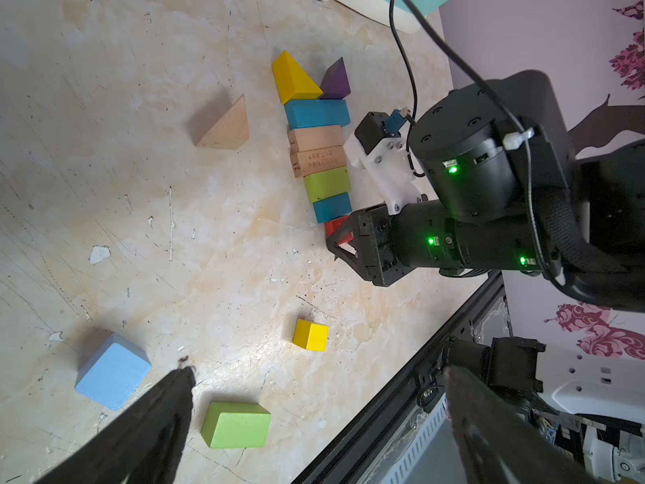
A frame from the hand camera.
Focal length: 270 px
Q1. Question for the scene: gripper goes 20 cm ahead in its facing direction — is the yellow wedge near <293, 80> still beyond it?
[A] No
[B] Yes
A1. B

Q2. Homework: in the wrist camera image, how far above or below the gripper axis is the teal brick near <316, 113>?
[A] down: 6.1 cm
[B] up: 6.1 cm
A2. B

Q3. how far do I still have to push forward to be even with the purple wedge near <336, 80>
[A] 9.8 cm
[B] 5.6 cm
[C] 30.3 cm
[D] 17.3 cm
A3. C

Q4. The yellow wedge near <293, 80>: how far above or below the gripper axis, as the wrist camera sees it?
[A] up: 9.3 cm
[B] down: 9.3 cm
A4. A

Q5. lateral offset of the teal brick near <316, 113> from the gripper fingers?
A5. right: 0.4 cm

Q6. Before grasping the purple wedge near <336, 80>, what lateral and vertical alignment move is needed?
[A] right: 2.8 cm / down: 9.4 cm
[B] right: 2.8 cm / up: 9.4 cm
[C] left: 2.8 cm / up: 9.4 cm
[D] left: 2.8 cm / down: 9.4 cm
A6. B

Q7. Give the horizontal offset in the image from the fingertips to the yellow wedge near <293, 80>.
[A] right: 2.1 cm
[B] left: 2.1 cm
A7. B

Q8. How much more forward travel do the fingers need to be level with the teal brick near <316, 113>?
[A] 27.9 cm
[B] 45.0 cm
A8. A

